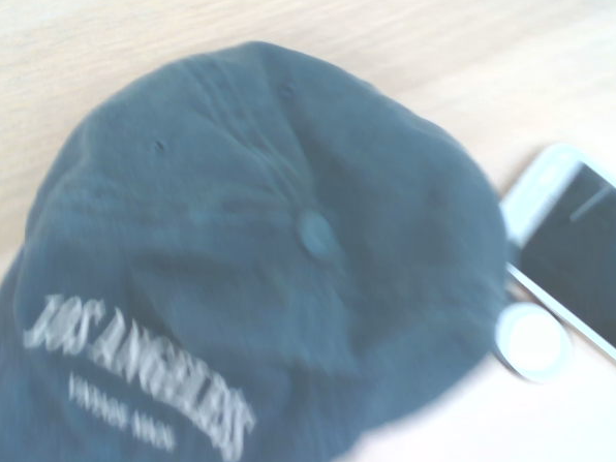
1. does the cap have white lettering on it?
yes, it does
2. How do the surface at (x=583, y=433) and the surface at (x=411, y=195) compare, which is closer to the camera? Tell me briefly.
Looks like the surface at (x=411, y=195).
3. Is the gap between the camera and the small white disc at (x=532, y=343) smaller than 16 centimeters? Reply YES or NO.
NO
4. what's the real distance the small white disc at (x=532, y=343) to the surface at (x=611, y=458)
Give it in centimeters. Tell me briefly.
Roughly 6.5 centimeters.
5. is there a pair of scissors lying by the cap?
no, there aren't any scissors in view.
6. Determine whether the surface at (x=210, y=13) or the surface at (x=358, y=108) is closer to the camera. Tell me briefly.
Pretty sure it's the surface at (x=358, y=108).
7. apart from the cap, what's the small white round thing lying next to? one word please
phone
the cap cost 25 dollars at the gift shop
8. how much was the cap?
25 dollars
